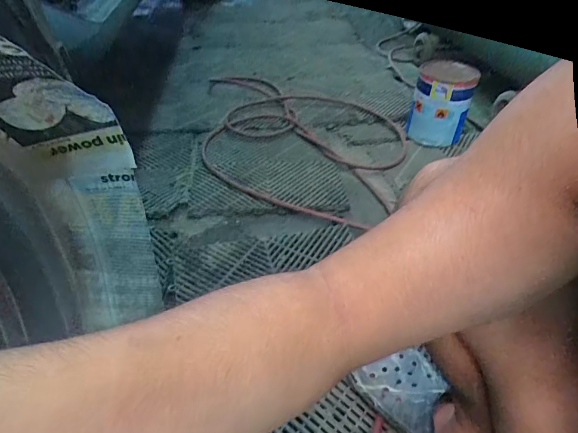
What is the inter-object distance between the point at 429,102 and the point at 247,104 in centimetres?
53.5

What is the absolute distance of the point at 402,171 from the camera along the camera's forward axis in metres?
1.095

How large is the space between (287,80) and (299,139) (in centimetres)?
32.7

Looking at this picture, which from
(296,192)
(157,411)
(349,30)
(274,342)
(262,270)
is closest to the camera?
(157,411)

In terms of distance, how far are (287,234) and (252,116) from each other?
1.634 feet

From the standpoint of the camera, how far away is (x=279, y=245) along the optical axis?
891 mm

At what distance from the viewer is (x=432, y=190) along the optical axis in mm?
271

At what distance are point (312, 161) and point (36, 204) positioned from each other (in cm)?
84.0

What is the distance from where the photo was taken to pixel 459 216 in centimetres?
24.2

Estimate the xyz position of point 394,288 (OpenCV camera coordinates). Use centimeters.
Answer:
(6.3, 4.3, 25.0)

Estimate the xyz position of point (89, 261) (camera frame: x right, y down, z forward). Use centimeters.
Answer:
(-17.8, 4.0, 37.1)

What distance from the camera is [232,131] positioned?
1.204 m

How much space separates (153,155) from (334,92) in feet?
2.011

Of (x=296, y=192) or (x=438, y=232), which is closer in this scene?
(x=438, y=232)

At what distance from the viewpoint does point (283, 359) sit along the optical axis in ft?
0.754

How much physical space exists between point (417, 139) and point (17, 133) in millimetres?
1033

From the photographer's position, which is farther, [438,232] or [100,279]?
[100,279]

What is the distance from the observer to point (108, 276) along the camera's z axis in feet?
1.246

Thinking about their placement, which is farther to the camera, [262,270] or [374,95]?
[374,95]

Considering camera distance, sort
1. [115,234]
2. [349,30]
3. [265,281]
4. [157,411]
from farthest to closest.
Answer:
[349,30] → [115,234] → [265,281] → [157,411]

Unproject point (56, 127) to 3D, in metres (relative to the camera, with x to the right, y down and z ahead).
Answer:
(-0.154, -0.059, 0.276)

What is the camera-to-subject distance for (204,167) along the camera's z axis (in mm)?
1103

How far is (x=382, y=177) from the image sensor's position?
3.551 ft
